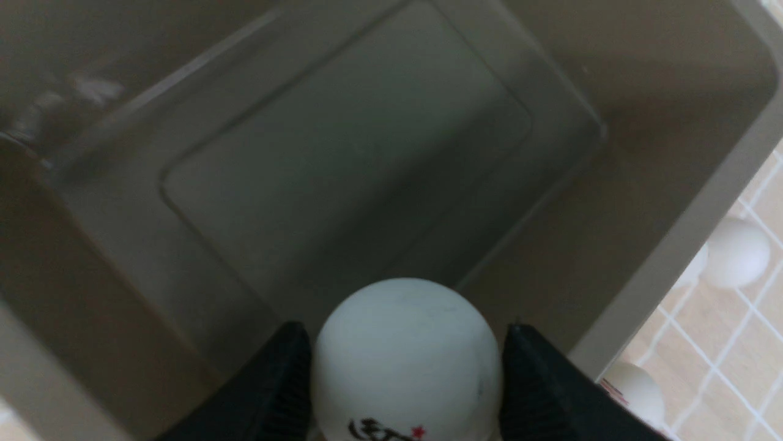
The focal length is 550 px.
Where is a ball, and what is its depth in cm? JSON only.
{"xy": [406, 380], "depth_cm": 9.8}
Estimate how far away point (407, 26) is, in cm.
30.8
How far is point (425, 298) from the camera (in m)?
0.110
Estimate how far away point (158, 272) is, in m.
0.239
